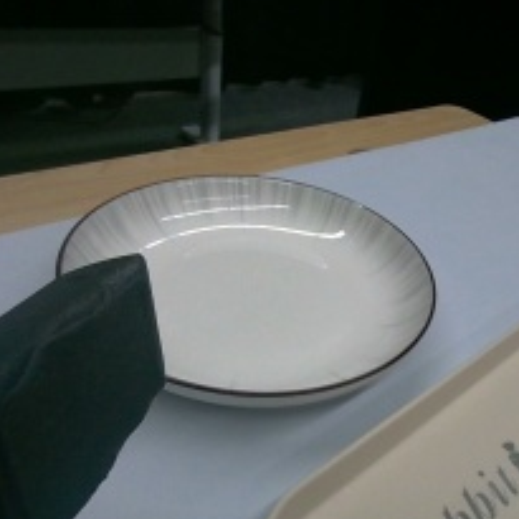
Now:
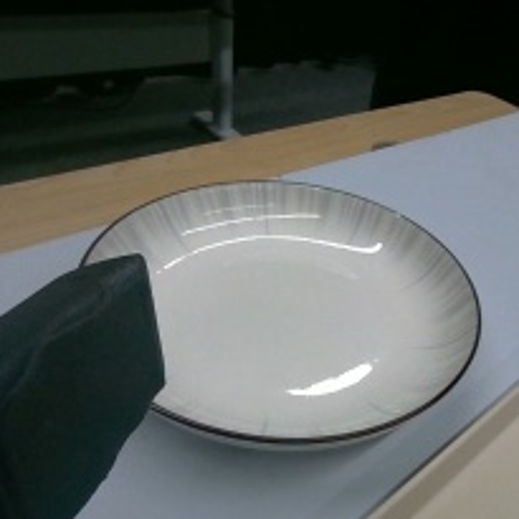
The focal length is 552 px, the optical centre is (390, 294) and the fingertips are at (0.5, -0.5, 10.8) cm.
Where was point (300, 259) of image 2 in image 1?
[272, 247]
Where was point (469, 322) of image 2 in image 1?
[425, 302]
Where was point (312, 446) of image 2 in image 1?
[276, 400]
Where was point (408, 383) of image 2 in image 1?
[367, 355]
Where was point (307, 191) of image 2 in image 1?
[281, 185]
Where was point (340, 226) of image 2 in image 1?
[311, 217]
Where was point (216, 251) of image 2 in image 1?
[193, 236]
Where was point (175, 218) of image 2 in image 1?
[155, 206]
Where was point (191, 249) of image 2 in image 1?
[168, 233]
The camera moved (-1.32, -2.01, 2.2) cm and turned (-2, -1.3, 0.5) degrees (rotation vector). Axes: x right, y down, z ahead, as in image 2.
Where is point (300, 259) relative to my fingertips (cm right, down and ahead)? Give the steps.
Same point in image 1: (272, 247)
Lens distortion: small
With the camera's turn undone = (272, 247) rotated by (2, 1.3, -0.5) degrees = (284, 229)
Disparity in y = 229 - 259 = -30 px
Pixels from centre = 229 - 294 = -65 px
Depth = (focal length × move down - pixels from centre × move ahead) / disparity = (552 × (-2.01) - (-65) × 2.2) / (-30) = (-1109.52 - (-143)) / (-30) = -966.52 / (-30) = 32.2 cm
Right of the camera = (x - centre x) × depth / focal length = (300 - 390) × 32.2 / 552 = -5.3 cm
Down from the camera = (y - centre y) × depth / focal length = (259 - 294) × 32.2 / 552 = -2.0 cm
Offset = (right, down, depth) - fingertips = (-5.3, -2.0, 32.2) - (0.5, -0.5, 10.8) = (-5.8, -1.5, 21.4) cm
Would the fingertips close on that exact spot? no
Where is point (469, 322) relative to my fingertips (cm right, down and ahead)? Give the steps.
Same point in image 1: (425, 302)
Lens distortion: small
With the camera's turn undone = (425, 302) rotated by (2, 1.3, -0.5) degrees = (438, 282)
Disparity in y = 282 - 322 = -40 px
Pixels from centre = 282 - 294 = -12 px
Depth = (focal length × move down - pixels from centre × move ahead) / disparity = (552 × (-2.01) - (-12) × 2.2) / (-40) = (-1109.52 - (-26.4)) / (-40) = -1083.12 / (-40) = 27.1 cm
Right of the camera = (x - centre x) × depth / focal length = (469 - 390) × 27.1 / 552 = 3.9 cm
Down from the camera = (y - centre y) × depth / focal length = (322 - 294) × 27.1 / 552 = 1.4 cm
Offset = (right, down, depth) - fingertips = (3.9, 1.4, 27.1) - (0.5, -0.5, 10.8) = (3.4, 1.9, 16.3) cm
Would the fingertips close on that exact spot? no
